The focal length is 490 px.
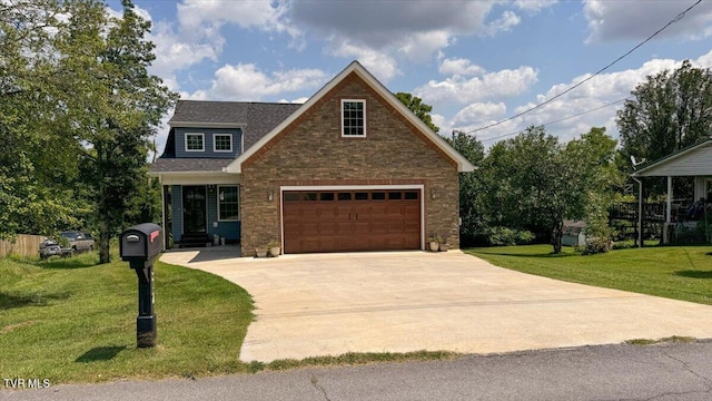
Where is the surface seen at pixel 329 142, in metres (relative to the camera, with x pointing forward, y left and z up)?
(16.92, 0.91, 2.02)

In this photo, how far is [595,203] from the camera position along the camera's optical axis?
73.7 ft

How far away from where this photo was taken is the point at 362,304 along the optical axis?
8.71 metres

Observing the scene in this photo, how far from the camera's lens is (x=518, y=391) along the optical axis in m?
4.61

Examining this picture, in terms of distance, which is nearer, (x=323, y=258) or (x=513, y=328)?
(x=513, y=328)

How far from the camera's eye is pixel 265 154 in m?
16.5

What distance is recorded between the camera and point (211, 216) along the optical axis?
70.1 feet

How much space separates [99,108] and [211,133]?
35.1 feet

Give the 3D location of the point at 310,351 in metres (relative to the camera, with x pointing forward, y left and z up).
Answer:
(5.79, 0.53, -1.79)

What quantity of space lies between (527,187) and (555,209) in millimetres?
1683

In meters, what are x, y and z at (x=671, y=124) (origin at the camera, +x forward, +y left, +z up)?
(43.31, -27.97, 6.76)

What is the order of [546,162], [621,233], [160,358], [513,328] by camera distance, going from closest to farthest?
1. [160,358]
2. [513,328]
3. [546,162]
4. [621,233]

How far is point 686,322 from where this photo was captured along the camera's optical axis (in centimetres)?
718

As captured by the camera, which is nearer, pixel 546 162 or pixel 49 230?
pixel 49 230

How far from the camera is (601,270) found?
1562 centimetres

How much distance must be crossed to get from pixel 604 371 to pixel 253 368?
3698mm

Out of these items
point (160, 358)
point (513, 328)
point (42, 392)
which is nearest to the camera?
point (42, 392)

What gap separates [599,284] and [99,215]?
64.7 feet

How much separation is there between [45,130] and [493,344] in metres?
10.4

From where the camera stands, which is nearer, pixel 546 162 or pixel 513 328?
pixel 513 328

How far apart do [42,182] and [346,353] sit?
945 centimetres

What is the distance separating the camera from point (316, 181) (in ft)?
55.2

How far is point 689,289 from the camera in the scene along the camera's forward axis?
1093 cm
